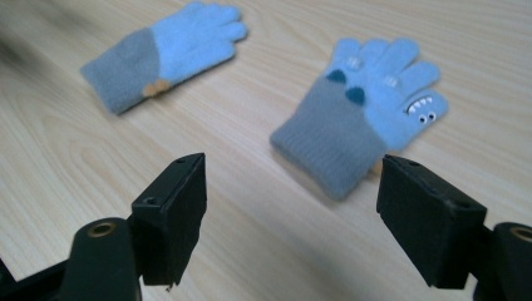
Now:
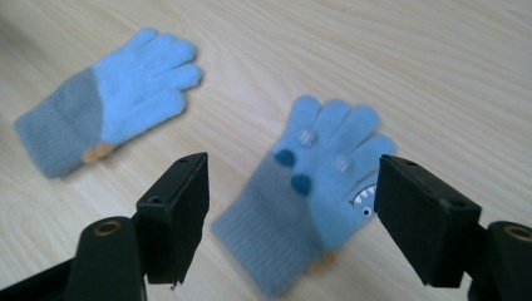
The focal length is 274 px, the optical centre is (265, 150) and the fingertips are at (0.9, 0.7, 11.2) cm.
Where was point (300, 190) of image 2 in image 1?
[356, 100]
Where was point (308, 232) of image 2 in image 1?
[368, 135]
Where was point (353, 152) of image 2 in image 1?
[399, 73]
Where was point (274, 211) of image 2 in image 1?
[331, 119]
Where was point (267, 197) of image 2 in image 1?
[324, 109]
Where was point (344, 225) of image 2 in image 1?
[402, 129]
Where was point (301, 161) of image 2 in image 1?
[352, 79]
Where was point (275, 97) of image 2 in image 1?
[316, 43]
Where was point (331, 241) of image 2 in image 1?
[393, 142]
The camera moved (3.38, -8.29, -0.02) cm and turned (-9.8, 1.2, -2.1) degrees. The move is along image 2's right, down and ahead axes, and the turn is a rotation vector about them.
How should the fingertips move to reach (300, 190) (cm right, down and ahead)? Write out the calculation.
Match in image 1: (356, 100)
Lens distortion: small
Corrected for the turn = (356, 100) rotated by (9.8, -1.2, 2.1) degrees = (356, 54)
Disparity in y = 54 - 190 = -136 px
Pixels from centre = 54 - 150 = -96 px
Depth = (focal length * move down - pixels from centre * move ahead) / disparity = (274 * (-8.29) - (-96) * (-0.02)) / (-136) = (-2271.46 - 1.92) / (-136) = -2273.38 / (-136) = 16.7 cm
Right of the camera = (x - centre x) * depth / focal length = (300 - 265) * 16.7 / 274 = 2.1 cm
Down from the camera = (y - centre y) * depth / focal length = (190 - 150) * 16.7 / 274 = 2.4 cm
Offset = (right, down, depth) - fingertips = (2.1, 2.4, 16.7) - (0.9, 0.7, 11.2) = (1.2, 1.7, 5.5) cm
Between the fingers? no
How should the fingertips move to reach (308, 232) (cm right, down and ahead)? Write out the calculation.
Match in image 1: (368, 135)
Lens distortion: small
Corrected for the turn = (368, 135) rotated by (9.8, -1.2, 2.1) degrees = (365, 91)
Disparity in y = 91 - 232 = -141 px
Pixels from centre = 91 - 150 = -59 px
Depth = (focal length * move down - pixels from centre * move ahead) / disparity = (274 * (-8.29) - (-59) * (-0.02)) / (-141) = (-2271.46 - 1.18) / (-141) = -2272.64 / (-141) = 16.1 cm
Right of the camera = (x - centre x) * depth / focal length = (308 - 265) * 16.1 / 274 = 2.5 cm
Down from the camera = (y - centre y) * depth / focal length = (232 - 150) * 16.1 / 274 = 4.8 cm
Offset = (right, down, depth) - fingertips = (2.5, 4.8, 16.1) - (0.9, 0.7, 11.2) = (1.6, 4.1, 4.9) cm
Between the fingers? no
